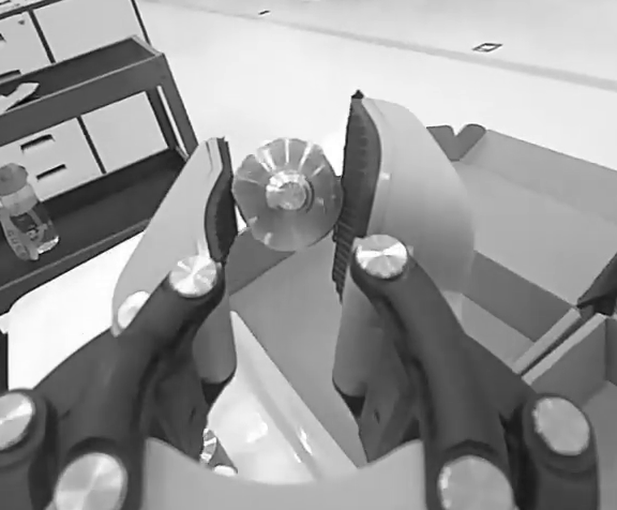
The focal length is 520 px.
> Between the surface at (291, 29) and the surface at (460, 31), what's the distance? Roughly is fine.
about 1.4 m
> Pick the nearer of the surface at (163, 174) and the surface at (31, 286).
the surface at (31, 286)
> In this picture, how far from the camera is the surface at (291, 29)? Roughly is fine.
about 3.5 m
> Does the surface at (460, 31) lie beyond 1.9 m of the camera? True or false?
true
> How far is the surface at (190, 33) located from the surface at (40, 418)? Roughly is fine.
about 4.6 m
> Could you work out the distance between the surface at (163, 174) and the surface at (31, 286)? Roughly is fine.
about 0.4 m
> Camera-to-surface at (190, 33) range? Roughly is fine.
about 4.1 m
